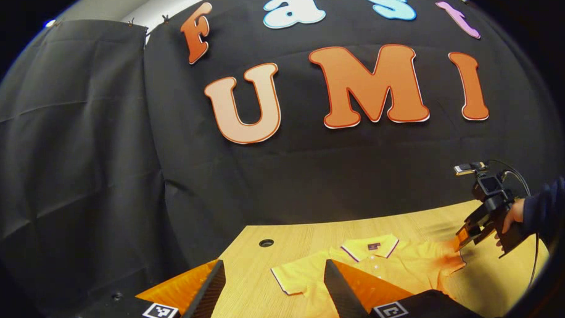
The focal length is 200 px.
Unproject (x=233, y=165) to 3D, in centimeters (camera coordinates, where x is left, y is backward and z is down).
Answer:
(19.7, -77.5, 2.6)

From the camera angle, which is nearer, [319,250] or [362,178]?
[319,250]

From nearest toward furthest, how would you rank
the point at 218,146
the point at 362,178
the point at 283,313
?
the point at 283,313 < the point at 362,178 < the point at 218,146

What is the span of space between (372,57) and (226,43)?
57.4 centimetres

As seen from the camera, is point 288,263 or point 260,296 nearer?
point 260,296

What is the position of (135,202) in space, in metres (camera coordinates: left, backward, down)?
(0.578, -0.601, 0.177)

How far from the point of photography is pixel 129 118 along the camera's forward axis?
652mm

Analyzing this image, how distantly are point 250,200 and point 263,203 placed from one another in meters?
0.06

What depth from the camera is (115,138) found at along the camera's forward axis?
0.58 metres

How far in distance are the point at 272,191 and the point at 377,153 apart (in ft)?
1.40

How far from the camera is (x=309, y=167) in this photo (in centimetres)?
70.4

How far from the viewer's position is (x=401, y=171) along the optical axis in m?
0.62

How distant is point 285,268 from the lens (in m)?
0.47

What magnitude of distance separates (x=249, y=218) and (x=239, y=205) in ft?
0.25

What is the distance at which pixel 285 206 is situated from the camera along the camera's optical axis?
0.76 m

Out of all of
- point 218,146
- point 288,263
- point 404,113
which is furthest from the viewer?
point 218,146

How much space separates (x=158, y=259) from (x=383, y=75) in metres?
1.17

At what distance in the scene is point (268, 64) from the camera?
2.164 ft

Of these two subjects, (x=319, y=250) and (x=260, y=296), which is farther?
(x=319, y=250)

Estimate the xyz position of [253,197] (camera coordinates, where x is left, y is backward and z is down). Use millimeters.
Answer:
(119, -782, 176)

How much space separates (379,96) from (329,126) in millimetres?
218

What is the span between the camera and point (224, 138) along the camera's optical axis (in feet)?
2.54

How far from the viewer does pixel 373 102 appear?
0.59 metres
